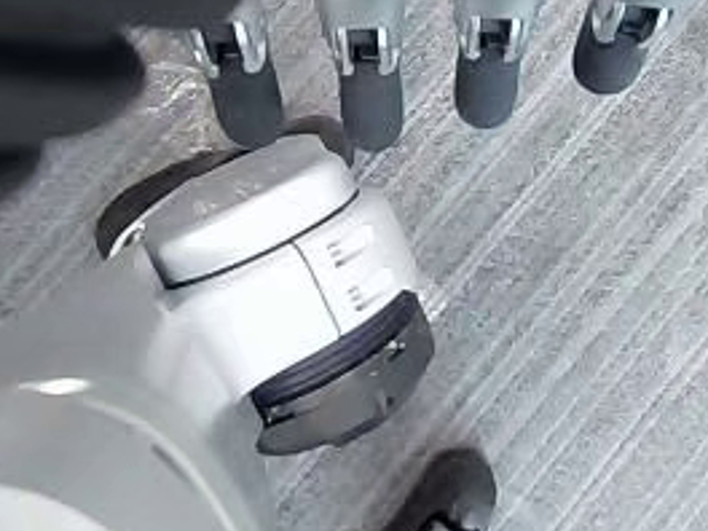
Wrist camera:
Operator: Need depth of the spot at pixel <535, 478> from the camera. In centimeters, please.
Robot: Estimated at 61.8 cm.
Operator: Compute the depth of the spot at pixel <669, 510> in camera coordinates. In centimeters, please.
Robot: It's roughly 63.5 cm from the lens.
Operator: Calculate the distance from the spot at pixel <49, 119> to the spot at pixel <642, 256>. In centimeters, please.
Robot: I get 57.7 cm.
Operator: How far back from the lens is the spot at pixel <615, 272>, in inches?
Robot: Somewhere near 23.4 in.
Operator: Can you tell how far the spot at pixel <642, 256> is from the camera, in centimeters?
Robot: The camera is 59.5 cm from the spot at pixel <642, 256>.
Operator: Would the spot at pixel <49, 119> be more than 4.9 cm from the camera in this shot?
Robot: yes
